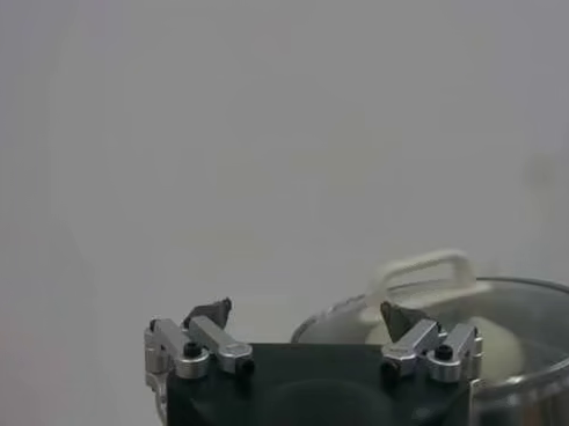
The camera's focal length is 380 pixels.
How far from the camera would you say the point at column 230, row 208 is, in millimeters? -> 711 millimeters.
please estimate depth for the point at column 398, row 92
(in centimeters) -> Roughly 73.7 centimeters from the viewpoint.
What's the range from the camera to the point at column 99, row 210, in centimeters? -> The depth is 68.4 centimeters.
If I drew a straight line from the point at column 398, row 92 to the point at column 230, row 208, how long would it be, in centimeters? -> ~39.5 centimeters
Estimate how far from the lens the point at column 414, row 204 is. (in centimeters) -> Roughly 74.1 centimeters from the viewpoint.
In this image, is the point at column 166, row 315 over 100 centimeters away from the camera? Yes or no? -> no
